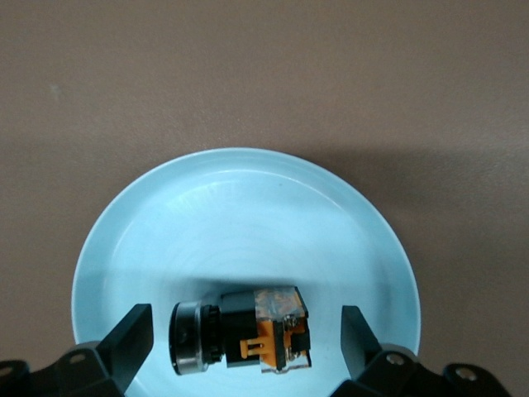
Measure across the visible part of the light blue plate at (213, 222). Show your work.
Physical size ≈ 17.4 cm
Edge pixels: (76, 272), (412, 272)
Apparent size = 412 - 76 = 336 px
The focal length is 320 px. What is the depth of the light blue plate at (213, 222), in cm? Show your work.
Distance = focal length * physical size / apparent size = 320 * 17.4 / 336 = 16.6 cm
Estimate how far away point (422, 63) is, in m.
0.163
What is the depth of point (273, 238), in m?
0.173
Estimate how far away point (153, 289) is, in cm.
18.2
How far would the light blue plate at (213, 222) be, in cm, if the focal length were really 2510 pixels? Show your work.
Distance = focal length * physical size / apparent size = 2510 * 17.4 / 336 = 130.0 cm
